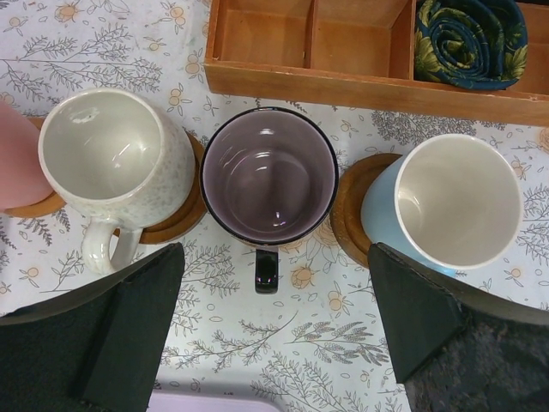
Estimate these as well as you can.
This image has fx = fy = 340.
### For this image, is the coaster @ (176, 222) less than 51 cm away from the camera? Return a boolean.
True

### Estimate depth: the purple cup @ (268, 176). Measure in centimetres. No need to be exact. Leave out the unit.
30

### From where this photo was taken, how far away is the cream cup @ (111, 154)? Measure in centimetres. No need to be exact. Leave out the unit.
27

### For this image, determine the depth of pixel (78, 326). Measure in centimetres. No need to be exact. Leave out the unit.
7

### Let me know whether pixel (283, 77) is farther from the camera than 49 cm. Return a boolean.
False

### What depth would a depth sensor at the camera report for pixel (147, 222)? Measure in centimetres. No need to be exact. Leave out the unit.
24

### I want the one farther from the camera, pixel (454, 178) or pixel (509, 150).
pixel (509, 150)

